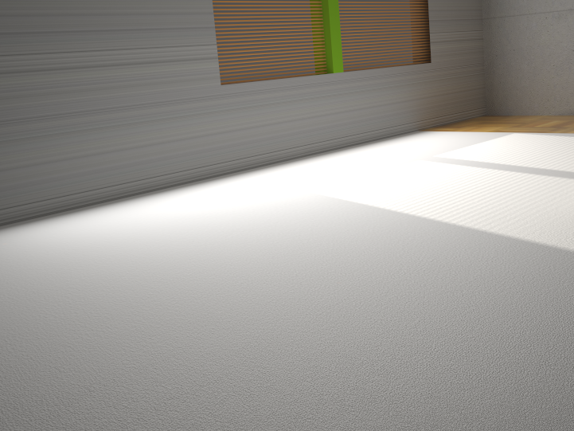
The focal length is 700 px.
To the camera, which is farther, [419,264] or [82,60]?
[82,60]

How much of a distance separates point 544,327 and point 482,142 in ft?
13.3

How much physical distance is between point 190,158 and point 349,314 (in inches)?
119

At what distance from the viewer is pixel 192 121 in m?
5.03

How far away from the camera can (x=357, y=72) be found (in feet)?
20.6

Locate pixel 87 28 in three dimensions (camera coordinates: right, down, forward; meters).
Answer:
(-1.24, -1.17, 4.40)

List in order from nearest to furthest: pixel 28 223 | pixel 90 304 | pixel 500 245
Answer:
pixel 90 304
pixel 500 245
pixel 28 223

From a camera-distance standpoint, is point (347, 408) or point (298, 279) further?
point (298, 279)

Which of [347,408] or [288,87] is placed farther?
[288,87]

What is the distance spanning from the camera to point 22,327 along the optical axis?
2.44 meters

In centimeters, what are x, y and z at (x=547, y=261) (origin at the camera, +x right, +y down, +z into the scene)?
(97, 17, 259)

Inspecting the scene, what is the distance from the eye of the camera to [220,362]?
200 centimetres

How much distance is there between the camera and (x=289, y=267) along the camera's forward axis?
283 centimetres

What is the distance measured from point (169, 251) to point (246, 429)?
171 cm

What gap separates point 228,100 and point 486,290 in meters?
3.28

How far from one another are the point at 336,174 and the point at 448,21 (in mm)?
3243

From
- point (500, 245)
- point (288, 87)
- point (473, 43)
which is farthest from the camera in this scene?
point (473, 43)

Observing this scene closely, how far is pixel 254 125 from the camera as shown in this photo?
5.45 metres

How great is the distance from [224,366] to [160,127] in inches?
123

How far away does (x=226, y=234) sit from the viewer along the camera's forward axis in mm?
3461

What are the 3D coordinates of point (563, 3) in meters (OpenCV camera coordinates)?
(2.86, -2.19, 7.05)

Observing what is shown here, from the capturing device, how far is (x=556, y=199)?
11.7 feet

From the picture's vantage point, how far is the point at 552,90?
734 centimetres
